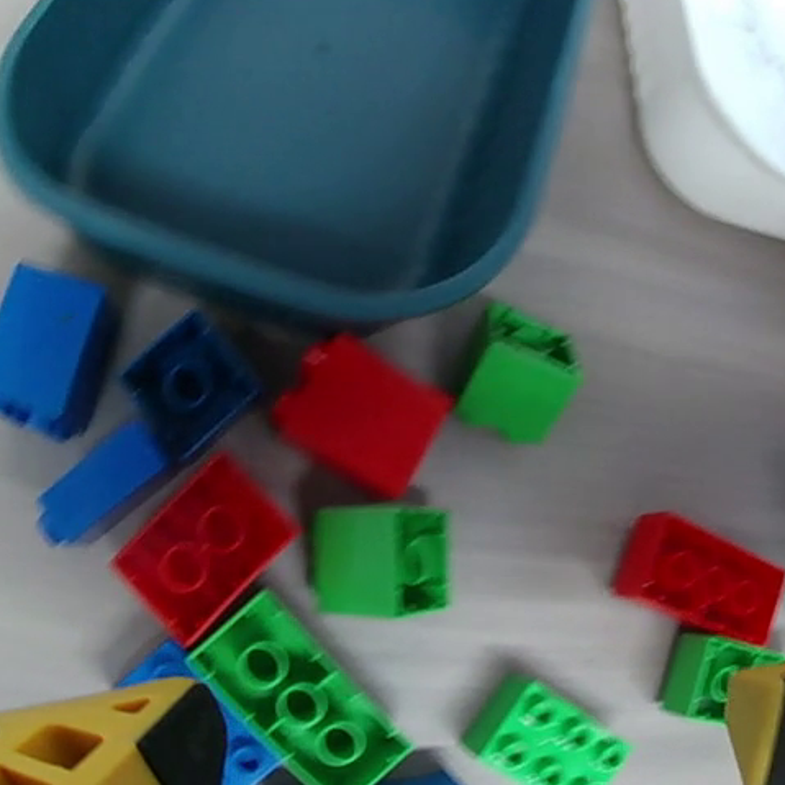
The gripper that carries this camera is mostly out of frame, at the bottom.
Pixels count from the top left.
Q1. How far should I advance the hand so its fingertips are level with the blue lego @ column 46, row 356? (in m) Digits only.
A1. 0.091

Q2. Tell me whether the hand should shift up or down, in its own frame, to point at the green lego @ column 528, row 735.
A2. down

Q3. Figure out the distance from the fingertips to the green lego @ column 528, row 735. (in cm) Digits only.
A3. 12.4

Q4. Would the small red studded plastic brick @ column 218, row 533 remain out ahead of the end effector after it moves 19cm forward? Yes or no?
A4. No.

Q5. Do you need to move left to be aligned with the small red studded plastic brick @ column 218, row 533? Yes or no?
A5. Yes.

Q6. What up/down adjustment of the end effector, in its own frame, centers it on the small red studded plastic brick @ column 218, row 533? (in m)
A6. 0.030 down

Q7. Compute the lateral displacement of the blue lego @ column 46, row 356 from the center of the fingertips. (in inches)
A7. 4.9 left

